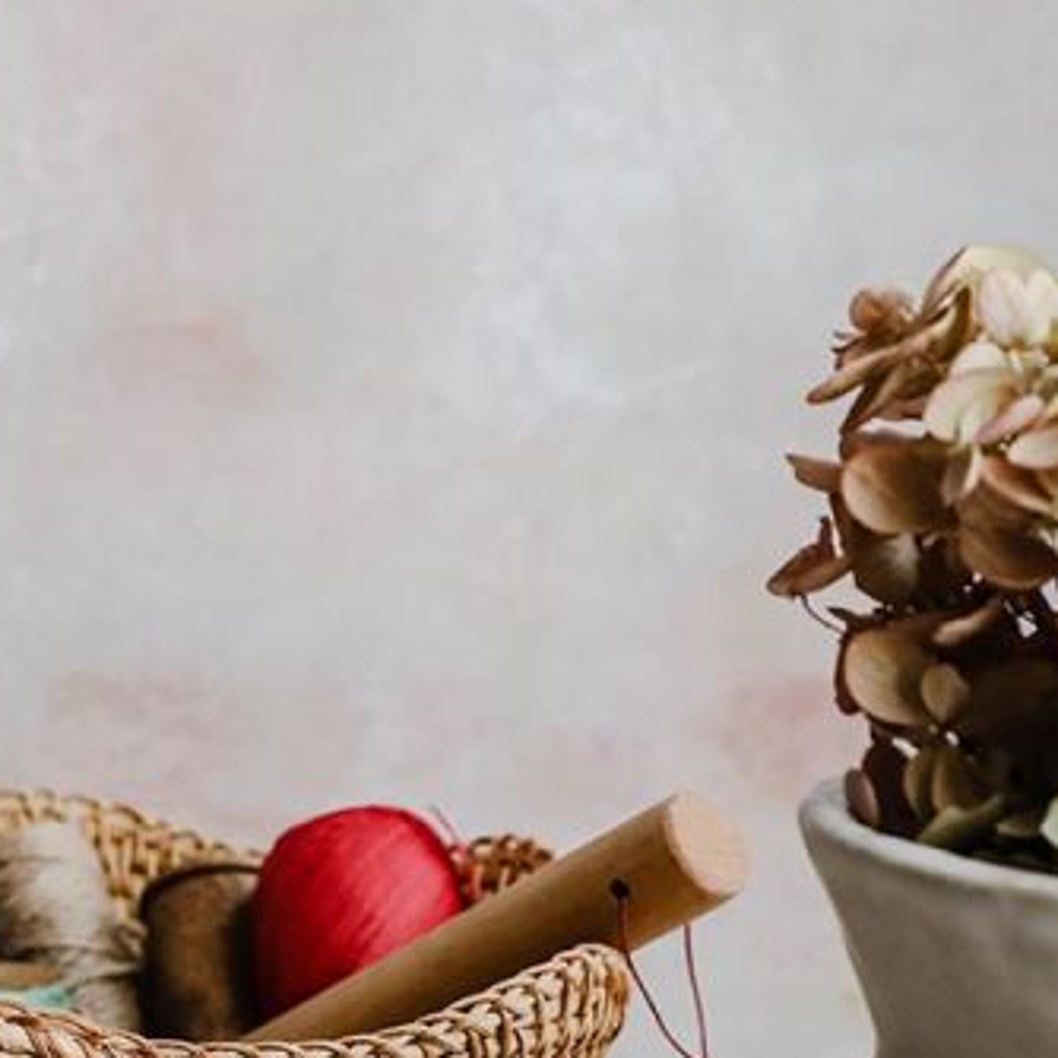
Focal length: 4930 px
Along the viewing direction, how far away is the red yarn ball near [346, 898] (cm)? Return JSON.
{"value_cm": 111.9}
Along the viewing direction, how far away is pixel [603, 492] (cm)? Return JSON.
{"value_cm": 133.2}
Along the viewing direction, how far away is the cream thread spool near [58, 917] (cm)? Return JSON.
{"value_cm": 116.0}
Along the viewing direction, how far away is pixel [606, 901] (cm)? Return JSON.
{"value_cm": 101.7}
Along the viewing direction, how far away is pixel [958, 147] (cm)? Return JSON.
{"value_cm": 132.8}
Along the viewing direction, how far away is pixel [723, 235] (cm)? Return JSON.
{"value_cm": 132.2}
